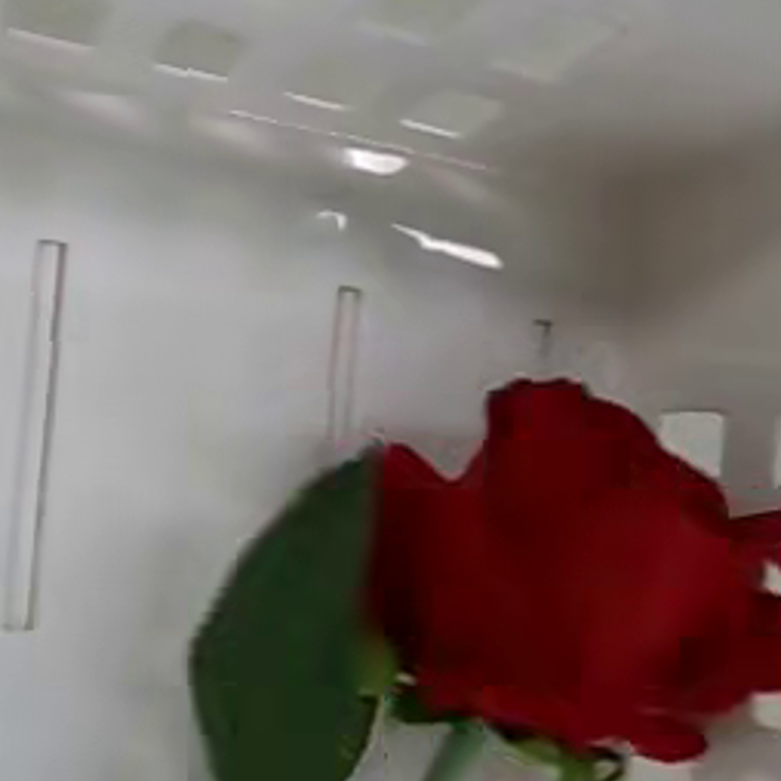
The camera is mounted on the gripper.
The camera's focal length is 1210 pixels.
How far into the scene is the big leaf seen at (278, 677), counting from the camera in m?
0.226
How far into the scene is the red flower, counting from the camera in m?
0.207
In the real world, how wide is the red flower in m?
0.070
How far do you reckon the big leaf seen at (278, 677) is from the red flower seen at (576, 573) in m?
0.061
